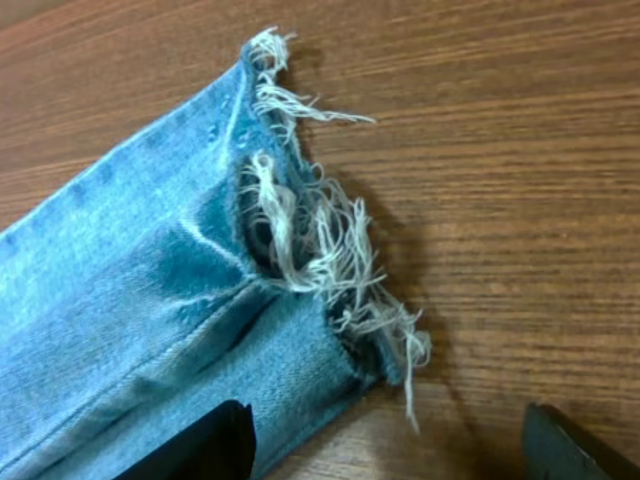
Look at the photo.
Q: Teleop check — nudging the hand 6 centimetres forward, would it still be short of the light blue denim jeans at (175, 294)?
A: Nope.
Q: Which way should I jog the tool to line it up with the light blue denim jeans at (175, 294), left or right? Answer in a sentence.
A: For the light blue denim jeans at (175, 294), it's left.
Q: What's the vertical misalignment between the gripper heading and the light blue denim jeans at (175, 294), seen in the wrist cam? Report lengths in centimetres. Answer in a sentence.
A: Nudge it 0.5 centimetres up.
